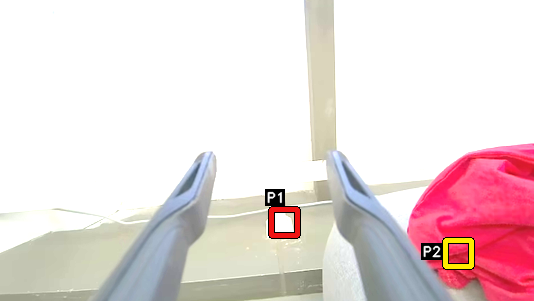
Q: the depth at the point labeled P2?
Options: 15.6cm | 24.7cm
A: 24.7cm
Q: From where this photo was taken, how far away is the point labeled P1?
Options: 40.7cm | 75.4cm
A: 75.4cm
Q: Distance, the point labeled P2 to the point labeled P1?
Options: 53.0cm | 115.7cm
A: 53.0cm
